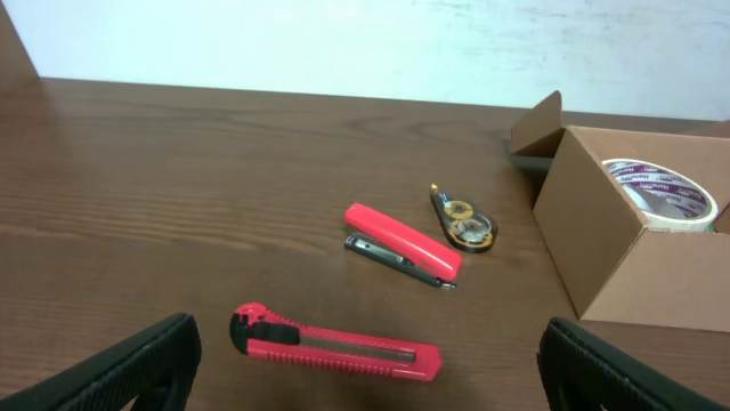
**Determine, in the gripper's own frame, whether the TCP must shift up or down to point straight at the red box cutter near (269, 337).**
down

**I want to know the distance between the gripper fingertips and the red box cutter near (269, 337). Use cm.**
17.3 cm

